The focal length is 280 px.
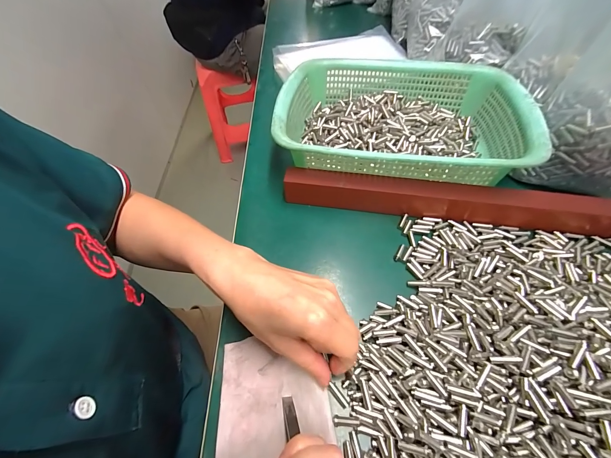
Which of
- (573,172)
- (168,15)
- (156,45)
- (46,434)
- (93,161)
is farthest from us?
(156,45)

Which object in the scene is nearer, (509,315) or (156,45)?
(509,315)

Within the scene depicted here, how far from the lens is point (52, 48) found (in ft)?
4.02

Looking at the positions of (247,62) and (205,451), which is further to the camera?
(247,62)

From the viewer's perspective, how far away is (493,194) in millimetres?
298

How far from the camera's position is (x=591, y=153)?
28.6cm

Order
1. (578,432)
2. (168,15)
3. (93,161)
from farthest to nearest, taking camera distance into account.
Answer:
(168,15), (93,161), (578,432)

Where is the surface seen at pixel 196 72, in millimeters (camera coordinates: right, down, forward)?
(-497, -710, 1260)

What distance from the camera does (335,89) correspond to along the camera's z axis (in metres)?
0.44

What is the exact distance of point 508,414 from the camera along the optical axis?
20.2 centimetres

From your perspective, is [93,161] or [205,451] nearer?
[205,451]

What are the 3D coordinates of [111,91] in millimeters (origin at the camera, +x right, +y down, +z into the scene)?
(-952, -674, 1359)

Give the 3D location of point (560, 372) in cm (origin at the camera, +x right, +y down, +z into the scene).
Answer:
(19.6, 11.0, 21.3)

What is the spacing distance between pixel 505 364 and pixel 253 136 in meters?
0.41

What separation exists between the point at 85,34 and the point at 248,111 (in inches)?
31.89

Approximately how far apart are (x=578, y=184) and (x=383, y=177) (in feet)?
0.74

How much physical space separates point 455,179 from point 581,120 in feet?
0.43

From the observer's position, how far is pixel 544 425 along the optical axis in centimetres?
19.5

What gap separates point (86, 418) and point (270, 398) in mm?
125

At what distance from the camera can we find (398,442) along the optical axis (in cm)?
19.2

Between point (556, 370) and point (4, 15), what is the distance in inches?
77.42

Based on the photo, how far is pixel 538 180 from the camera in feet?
1.12

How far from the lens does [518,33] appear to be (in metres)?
0.39
